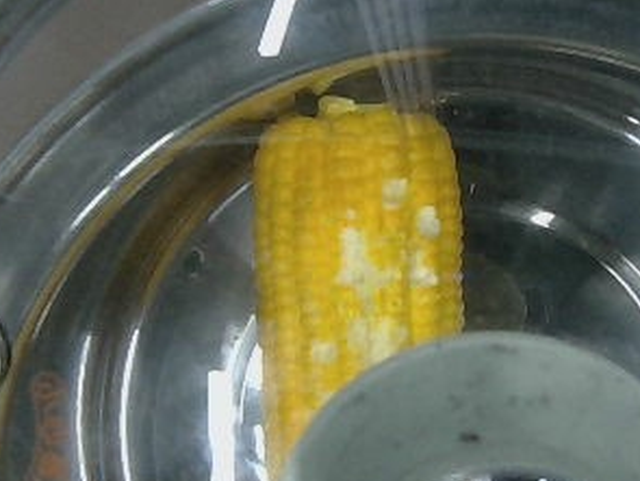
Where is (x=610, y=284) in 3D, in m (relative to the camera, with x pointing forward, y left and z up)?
(0.277, -0.081, -0.013)

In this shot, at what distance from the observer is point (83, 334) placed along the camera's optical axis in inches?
9.07

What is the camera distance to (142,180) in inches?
8.26

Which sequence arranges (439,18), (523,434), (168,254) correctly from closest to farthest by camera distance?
1. (523,434)
2. (439,18)
3. (168,254)

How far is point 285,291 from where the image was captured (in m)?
0.235

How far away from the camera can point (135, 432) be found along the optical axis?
0.867 feet

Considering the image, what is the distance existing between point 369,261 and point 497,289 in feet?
0.223

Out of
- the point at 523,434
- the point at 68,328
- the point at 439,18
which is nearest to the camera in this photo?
the point at 523,434

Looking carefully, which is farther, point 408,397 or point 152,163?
point 152,163

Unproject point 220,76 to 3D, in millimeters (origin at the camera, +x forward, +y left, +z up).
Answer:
(199, 19, 32)

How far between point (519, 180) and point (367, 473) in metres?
0.142

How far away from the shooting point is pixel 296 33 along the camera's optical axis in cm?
19.6

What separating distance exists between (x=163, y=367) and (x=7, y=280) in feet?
0.236

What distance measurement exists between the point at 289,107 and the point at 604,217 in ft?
0.327

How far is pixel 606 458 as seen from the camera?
0.454ft

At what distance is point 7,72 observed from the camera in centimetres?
18.9

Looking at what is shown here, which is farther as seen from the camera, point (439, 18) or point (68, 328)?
point (68, 328)

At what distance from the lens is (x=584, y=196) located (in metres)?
0.268

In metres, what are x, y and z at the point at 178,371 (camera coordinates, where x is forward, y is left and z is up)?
(0.269, 0.036, -0.034)

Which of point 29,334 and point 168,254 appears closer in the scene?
point 29,334

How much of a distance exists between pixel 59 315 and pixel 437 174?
0.291ft

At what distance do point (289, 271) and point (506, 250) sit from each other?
76 millimetres

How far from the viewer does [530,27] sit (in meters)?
0.192
